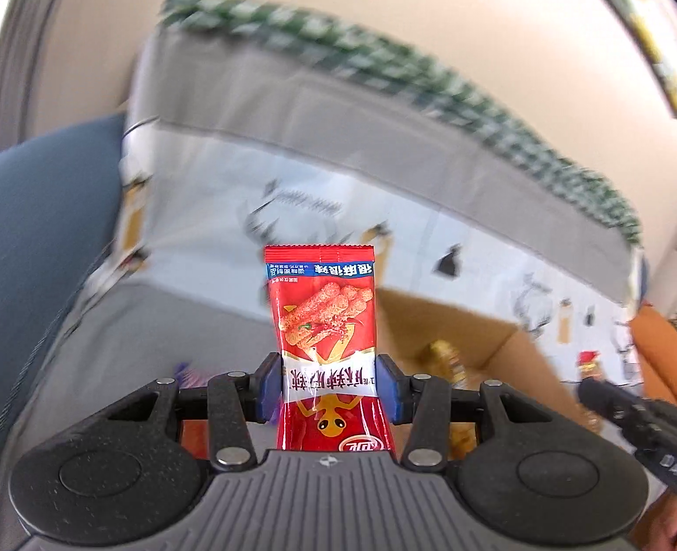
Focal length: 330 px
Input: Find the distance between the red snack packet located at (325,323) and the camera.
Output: Maybe 15.2 cm.
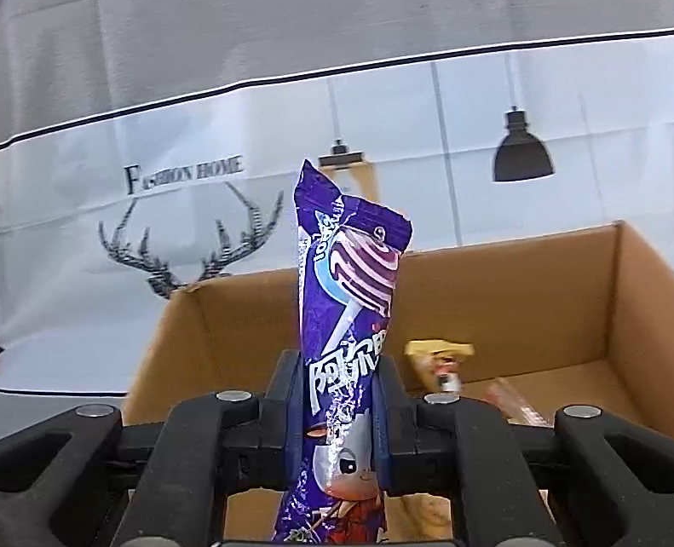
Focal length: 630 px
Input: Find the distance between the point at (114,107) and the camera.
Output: Maybe 59.0 cm.
